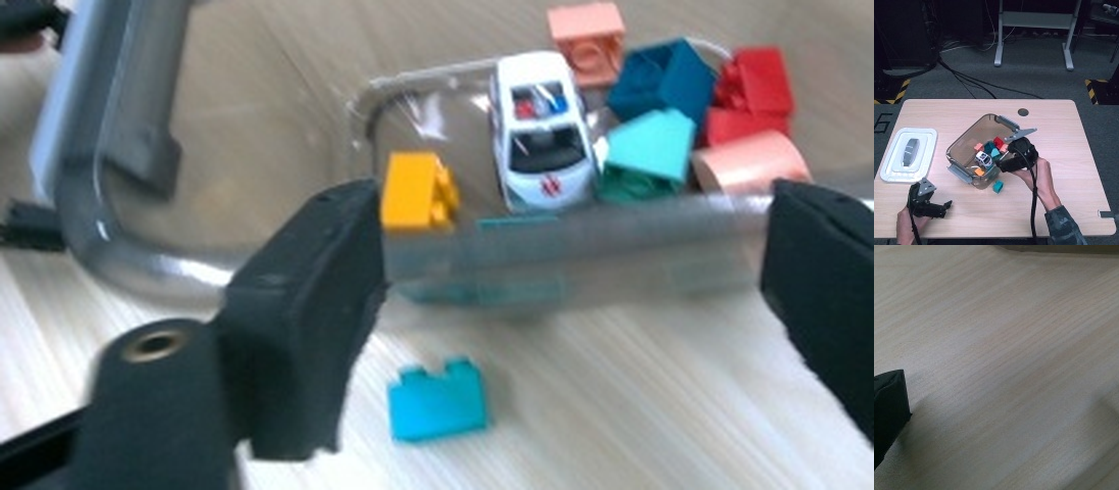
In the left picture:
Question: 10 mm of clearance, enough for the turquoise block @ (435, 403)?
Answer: No.

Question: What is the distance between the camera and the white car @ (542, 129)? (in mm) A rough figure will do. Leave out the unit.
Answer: 228

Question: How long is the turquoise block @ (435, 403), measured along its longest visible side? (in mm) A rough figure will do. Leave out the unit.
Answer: 32

